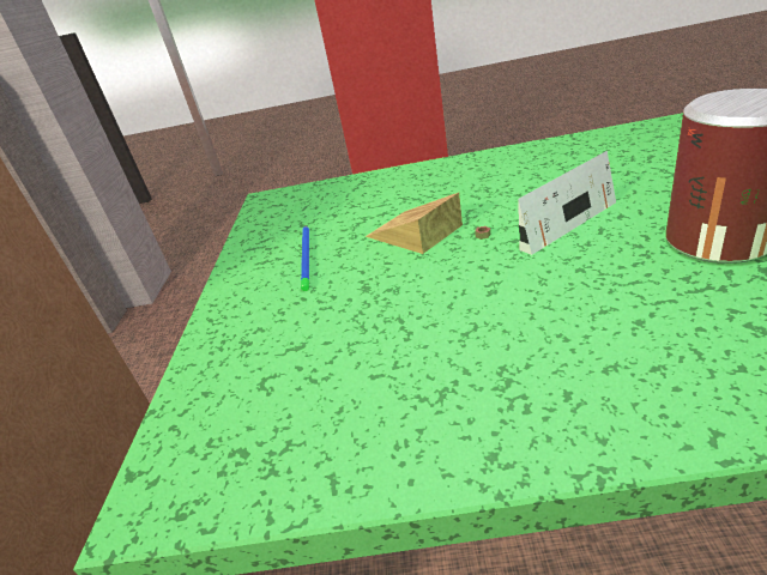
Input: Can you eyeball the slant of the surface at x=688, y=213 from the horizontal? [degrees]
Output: 90
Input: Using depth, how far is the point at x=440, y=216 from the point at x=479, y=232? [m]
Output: 0.040
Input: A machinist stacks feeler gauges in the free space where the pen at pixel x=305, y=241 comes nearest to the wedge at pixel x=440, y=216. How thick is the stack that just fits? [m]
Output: 0.058
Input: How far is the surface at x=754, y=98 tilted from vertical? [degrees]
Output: 90
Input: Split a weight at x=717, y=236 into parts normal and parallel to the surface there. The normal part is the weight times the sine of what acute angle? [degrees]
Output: 0
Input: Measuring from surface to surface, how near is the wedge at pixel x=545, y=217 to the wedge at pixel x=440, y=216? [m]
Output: 0.075
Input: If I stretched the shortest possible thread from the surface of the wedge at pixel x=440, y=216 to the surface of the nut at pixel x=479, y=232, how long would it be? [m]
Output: 0.024
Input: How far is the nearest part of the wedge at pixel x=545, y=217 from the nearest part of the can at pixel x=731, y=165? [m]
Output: 0.065
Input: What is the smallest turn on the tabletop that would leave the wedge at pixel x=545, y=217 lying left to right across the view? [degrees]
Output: 36
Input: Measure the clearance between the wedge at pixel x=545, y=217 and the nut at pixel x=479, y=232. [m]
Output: 0.037
